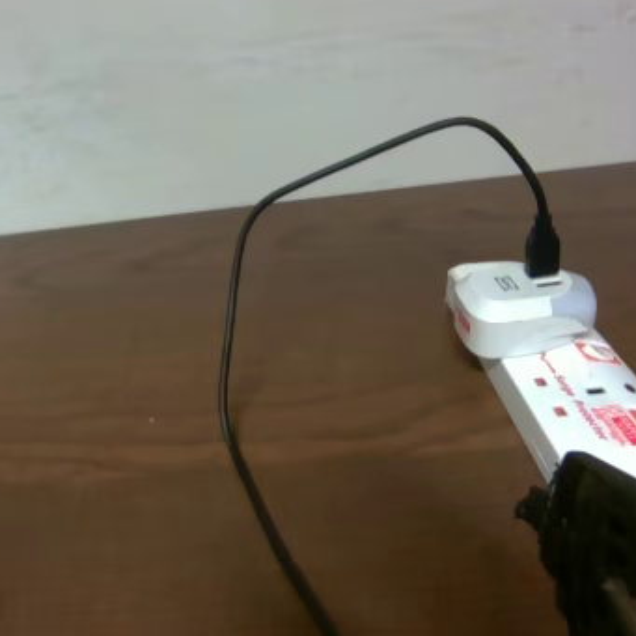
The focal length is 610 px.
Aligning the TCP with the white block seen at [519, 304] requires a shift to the right.
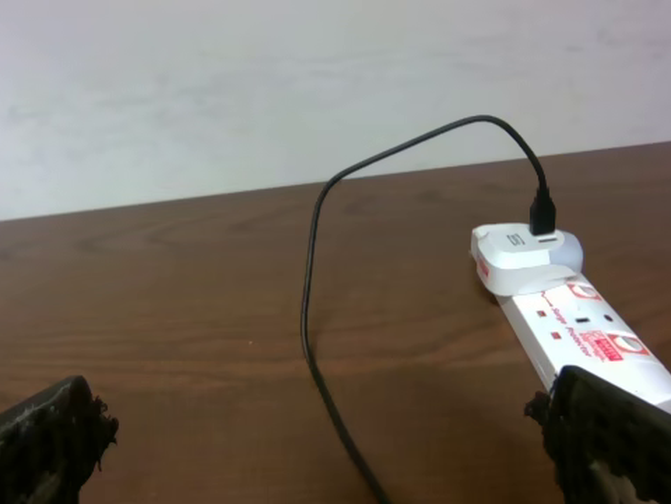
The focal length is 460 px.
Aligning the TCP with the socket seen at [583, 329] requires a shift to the right.
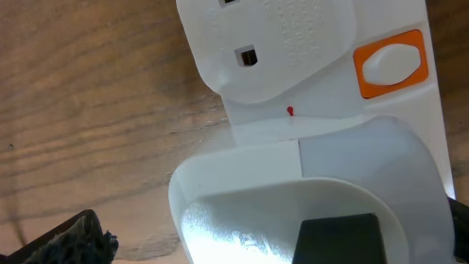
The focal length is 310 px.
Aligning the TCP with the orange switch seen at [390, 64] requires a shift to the right.
